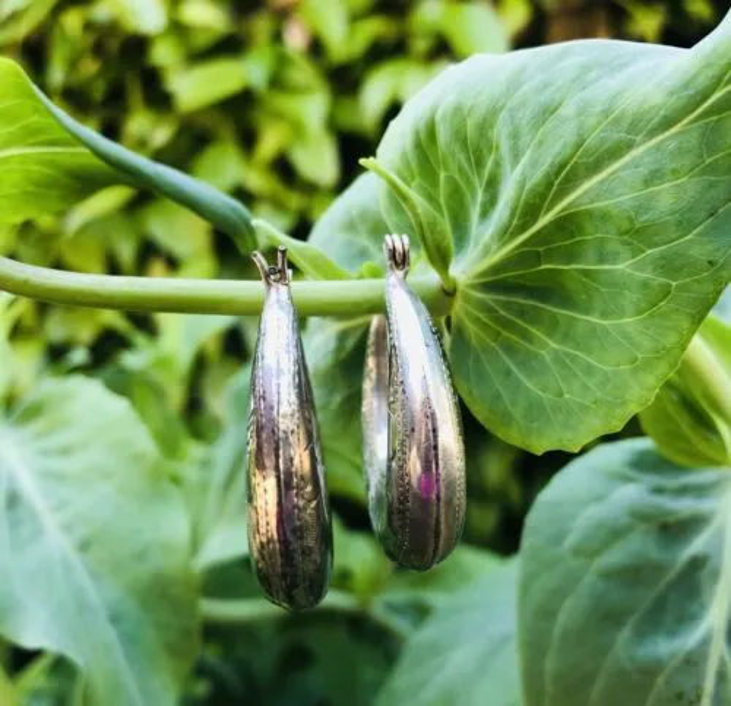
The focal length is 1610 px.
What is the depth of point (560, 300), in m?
0.207
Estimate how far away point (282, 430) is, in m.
0.179
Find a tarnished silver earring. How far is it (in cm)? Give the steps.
Pixel: (285, 458)
Edges: (279, 250), (294, 610)
Size in pixels = √((294 − 279)² + (610 − 250)²) = 360 px
Real size ≈ 4.0 cm
Distance = focal length × real size ÷ size in pixels = 1610 × 4.0 ÷ 360 = 17.9 cm
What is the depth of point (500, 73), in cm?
20.6
